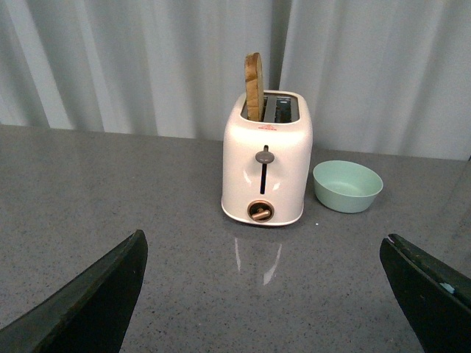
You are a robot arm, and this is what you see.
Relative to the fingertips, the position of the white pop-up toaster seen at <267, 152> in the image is higher.
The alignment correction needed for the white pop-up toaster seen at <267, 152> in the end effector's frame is 0.03m to the right and 0.08m down.
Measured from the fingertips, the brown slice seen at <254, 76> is 0.36m away.
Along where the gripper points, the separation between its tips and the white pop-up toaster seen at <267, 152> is 0.26m.
